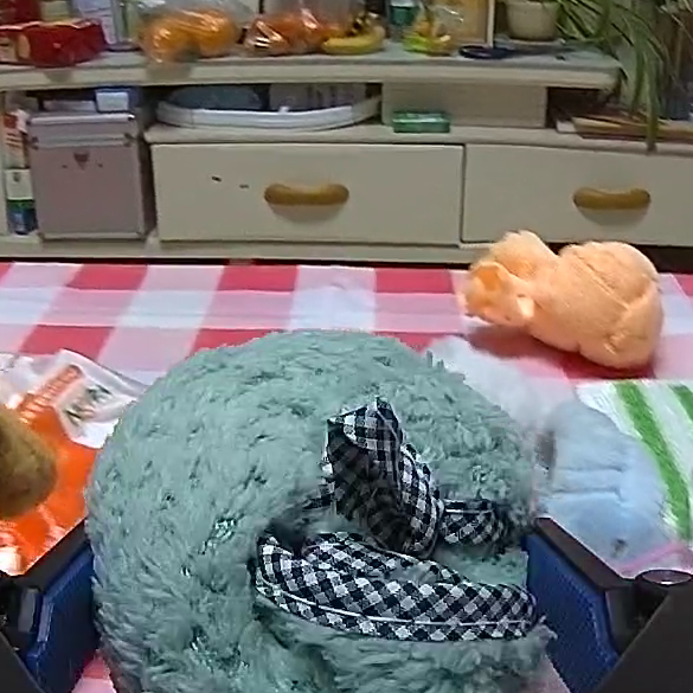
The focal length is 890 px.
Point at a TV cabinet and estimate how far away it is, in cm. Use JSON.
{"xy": [370, 187], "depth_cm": 139.4}
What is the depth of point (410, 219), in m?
1.411
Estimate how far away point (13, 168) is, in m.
1.450
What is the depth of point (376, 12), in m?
1.460
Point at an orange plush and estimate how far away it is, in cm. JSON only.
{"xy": [577, 300], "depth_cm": 43.5}
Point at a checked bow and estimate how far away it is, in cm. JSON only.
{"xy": [380, 487], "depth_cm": 10.8}
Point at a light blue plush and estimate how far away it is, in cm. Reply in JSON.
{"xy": [595, 472], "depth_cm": 29.0}
